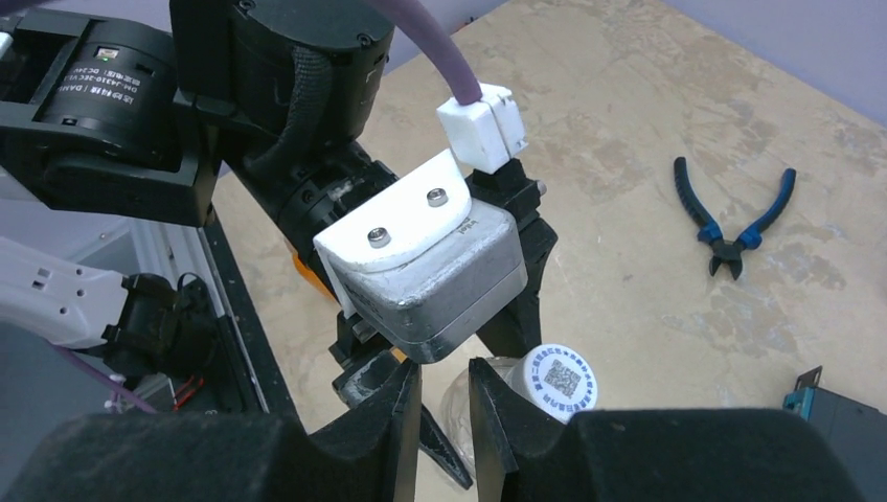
<question>The pliers @ column 709, row 235 stays put; to reach it, must the white cap @ column 549, row 377 move farther from the camera or closer to it?</question>
<answer>Farther.</answer>
<question>State whether the gripper appears to the left or right of the white cap @ column 549, row 377 in the photo.</question>
<answer>Left.</answer>
<question>For the white cap @ column 549, row 377 to end up at the pliers @ column 709, row 235, does it shift right or left?</question>
<answer>Right.</answer>
